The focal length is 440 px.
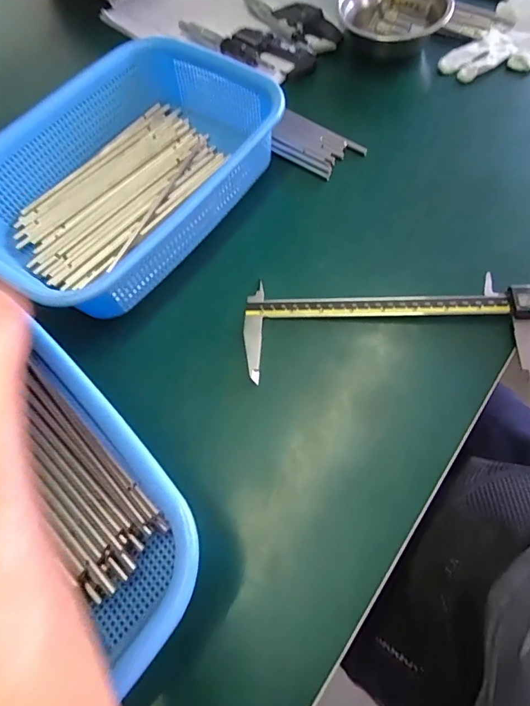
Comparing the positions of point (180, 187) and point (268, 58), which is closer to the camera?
point (180, 187)

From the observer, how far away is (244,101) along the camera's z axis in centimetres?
40.7

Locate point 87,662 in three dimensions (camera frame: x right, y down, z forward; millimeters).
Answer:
(-74, 128, 205)

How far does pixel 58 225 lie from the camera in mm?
423

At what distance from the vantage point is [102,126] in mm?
449

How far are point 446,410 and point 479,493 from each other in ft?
0.328

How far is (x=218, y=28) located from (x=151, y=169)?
10.65 inches

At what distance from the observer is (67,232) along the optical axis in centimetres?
41.9

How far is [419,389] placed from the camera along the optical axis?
0.340 metres

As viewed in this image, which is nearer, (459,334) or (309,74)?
(459,334)

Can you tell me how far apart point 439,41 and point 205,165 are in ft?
1.067

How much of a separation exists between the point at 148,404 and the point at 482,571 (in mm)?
297

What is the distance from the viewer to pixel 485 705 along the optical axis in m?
0.319

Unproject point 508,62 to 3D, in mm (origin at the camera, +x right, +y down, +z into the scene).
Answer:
(271, -327, 437)

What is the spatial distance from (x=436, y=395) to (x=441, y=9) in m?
0.436

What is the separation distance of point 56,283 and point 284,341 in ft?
0.689

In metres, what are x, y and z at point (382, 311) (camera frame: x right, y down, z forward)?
(0.098, -0.038, 0.354)

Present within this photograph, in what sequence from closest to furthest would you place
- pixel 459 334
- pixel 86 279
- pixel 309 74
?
pixel 459 334, pixel 86 279, pixel 309 74

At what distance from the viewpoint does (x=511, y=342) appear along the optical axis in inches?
13.05

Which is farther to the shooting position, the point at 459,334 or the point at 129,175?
the point at 129,175

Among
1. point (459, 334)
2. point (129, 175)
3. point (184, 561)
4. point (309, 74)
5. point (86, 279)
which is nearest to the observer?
point (184, 561)

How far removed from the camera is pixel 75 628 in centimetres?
20.9

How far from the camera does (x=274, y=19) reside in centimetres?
49.6
